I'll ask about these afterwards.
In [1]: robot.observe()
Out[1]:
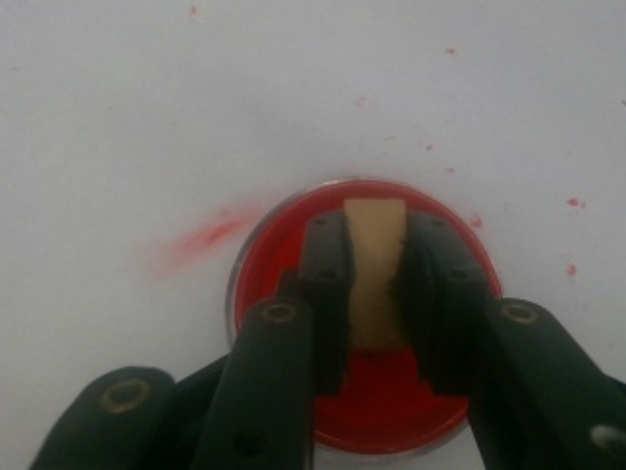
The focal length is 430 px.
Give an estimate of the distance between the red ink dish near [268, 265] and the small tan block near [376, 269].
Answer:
1.4 inches
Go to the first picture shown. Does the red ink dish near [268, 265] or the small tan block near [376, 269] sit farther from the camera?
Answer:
the red ink dish
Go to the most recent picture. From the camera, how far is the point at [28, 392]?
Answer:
4.7 inches
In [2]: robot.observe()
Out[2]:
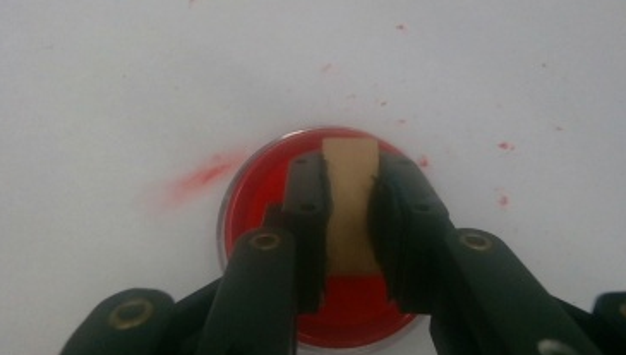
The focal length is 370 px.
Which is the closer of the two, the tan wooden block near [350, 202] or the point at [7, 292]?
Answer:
the tan wooden block near [350, 202]
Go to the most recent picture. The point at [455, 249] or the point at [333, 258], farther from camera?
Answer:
the point at [333, 258]
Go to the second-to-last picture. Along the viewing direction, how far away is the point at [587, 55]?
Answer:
6.8 inches
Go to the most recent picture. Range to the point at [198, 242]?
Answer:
5.4 inches
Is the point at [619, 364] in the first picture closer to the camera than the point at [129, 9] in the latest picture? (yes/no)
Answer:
yes
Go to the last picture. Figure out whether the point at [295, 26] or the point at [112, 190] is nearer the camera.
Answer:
the point at [112, 190]
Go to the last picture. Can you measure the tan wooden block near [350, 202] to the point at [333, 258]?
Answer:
0.6 inches
